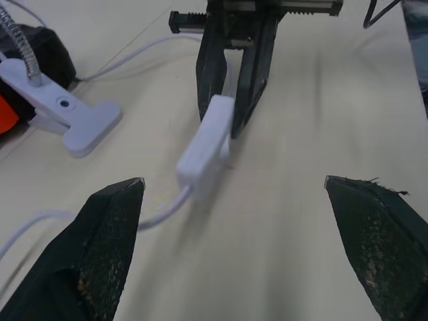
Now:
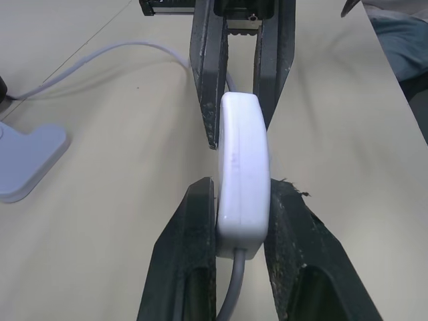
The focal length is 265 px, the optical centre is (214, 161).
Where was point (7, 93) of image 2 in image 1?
[76, 76]
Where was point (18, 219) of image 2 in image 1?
[83, 169]
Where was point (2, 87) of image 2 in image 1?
[72, 71]
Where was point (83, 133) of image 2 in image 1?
[132, 110]
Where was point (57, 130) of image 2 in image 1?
[113, 105]
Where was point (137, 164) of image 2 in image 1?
[172, 135]
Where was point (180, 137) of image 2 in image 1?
hidden
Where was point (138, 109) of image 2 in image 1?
[177, 93]
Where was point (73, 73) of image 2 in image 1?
[126, 62]
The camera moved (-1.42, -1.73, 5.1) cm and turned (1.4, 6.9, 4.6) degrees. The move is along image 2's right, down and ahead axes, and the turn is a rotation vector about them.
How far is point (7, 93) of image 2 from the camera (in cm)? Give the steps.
Match in image 1: (76, 76)
Lens distortion: small
Without the rotation = (76, 76) rotated by (-1.4, -6.9, -4.6) degrees = (27, 90)
Shift in x = 27 - 7 = 20 px
Pixels from centre = 27 - 214 = -187 px
Depth = (focal length * move right - pixels from centre * move ahead) / shift = (265 * (-1.42) - (-187) * 5.1) / 20 = (-376.3 - (-953.7)) / 20 = 577.4 / 20 = 28.9 cm
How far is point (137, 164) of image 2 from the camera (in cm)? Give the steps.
Match in image 1: (172, 135)
Lens distortion: small
Without the rotation = (172, 135) rotated by (-1.4, -6.9, -4.6) degrees = (137, 146)
Shift in y = 146 - 164 = -18 px
Pixels from centre = 146 - 161 = -15 px
Depth = (focal length * move down - pixels from centre * move ahead) / shift = (265 * (-1.73) - (-15) * 5.1) / (-18) = (-458.45 - (-76.5)) / (-18) = -381.95 / (-18) = 21.2 cm
